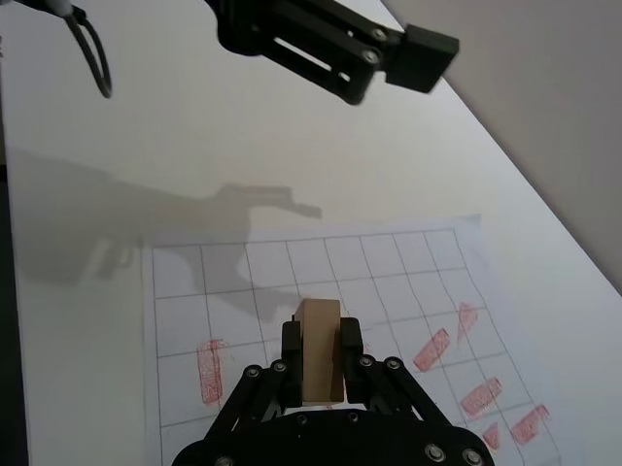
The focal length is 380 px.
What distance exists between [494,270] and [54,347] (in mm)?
328

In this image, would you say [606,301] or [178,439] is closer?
[178,439]

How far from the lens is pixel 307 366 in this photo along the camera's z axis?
0.529ft

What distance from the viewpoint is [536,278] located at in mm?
337

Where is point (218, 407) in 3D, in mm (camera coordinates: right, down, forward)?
(-54, 103, 224)

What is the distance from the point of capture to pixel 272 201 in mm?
314

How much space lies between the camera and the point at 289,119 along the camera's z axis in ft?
1.204

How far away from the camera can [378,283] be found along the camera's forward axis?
296 millimetres

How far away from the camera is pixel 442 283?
1.010 feet

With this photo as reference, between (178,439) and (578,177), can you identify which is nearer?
(178,439)

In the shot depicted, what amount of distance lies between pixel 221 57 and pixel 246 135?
0.110 m

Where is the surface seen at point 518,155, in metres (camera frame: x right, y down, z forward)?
(0.241, -0.090, 0.439)

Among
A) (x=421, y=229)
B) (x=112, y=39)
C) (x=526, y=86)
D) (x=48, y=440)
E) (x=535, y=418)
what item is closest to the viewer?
(x=48, y=440)

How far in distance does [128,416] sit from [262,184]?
0.623 ft

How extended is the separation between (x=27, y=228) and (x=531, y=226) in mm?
418

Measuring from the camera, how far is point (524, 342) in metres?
0.299

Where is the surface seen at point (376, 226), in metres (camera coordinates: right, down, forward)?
(0.056, -0.006, 0.323)

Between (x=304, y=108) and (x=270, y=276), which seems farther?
(x=304, y=108)

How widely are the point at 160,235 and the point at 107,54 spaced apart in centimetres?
21.0

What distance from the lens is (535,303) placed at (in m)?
0.322

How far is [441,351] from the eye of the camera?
10.95 inches

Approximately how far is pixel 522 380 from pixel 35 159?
39.4cm

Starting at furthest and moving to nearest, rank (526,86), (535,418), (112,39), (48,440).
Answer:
(526,86) > (112,39) > (535,418) > (48,440)
